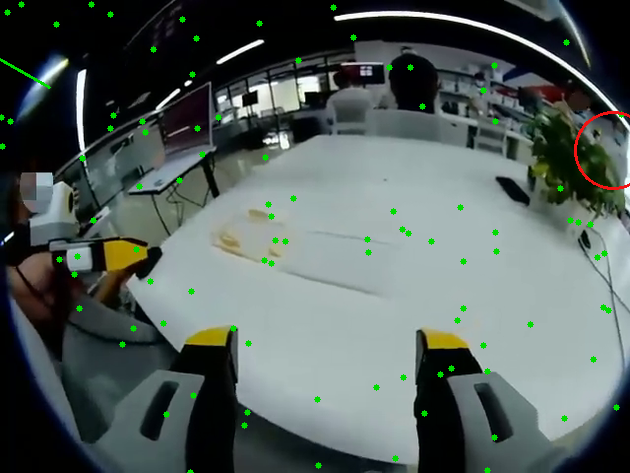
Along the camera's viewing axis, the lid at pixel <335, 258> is 340 mm out.
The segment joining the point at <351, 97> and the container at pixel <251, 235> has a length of 2196 mm.
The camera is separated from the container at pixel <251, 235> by 421 mm.
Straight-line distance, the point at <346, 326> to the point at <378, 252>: 142 mm.
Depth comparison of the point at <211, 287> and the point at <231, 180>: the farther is the point at <231, 180>.
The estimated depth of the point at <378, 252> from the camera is 339 mm.
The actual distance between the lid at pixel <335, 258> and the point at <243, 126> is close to 5352 mm.
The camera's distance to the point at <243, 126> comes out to 4390 mm.
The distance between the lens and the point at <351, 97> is 1894 mm.
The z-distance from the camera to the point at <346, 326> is 245 mm.
